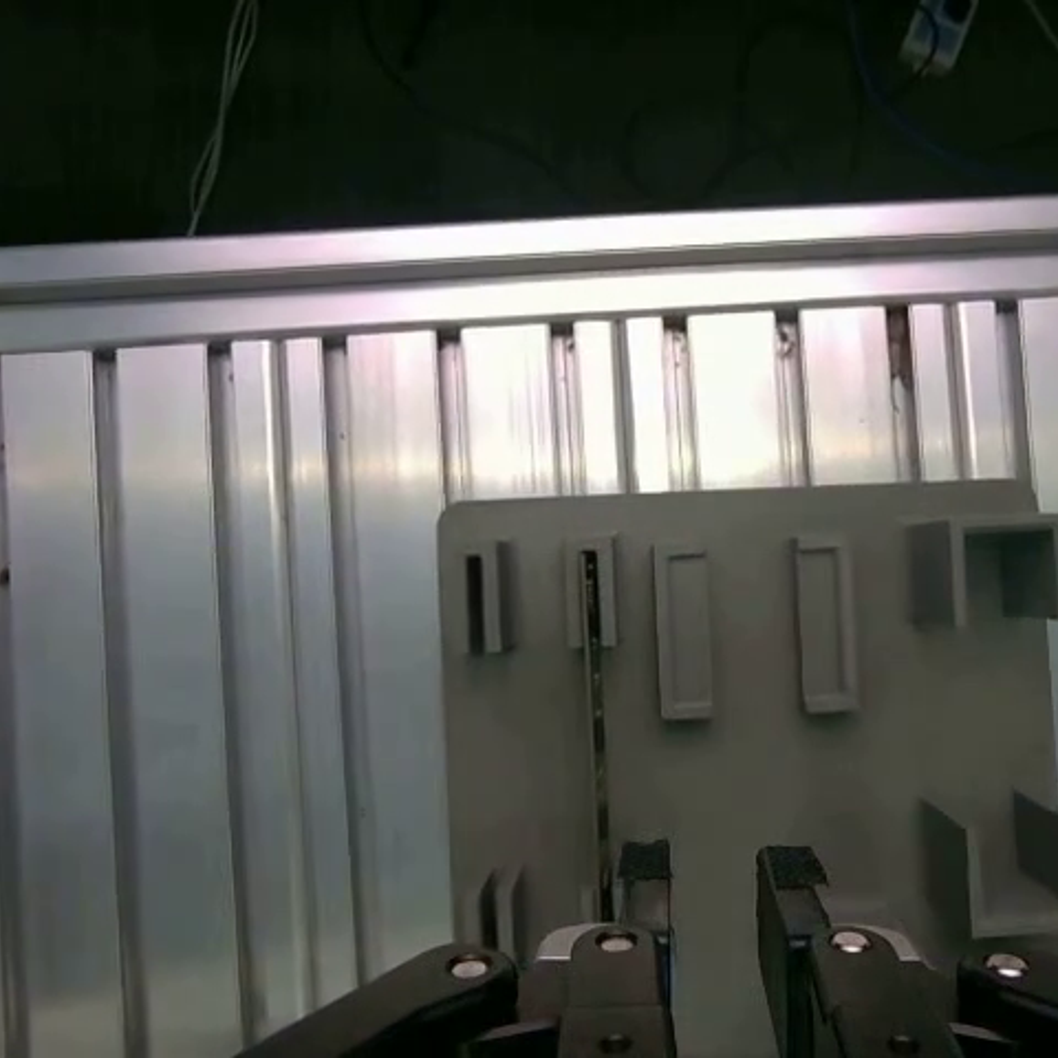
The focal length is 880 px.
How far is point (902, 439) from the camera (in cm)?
31.4
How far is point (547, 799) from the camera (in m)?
0.293
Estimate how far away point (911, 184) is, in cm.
113.0
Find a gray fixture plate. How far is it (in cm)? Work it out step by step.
Pixel: (922, 715)
Edges: (450, 786), (1051, 758)
Span in the image = √((1051 - 450)² + (786 - 758)²) = 602 px
Real span ≈ 20.5 cm
Distance = focal length · real span / span in the image = 880 · 20.5 / 602 = 30.0 cm
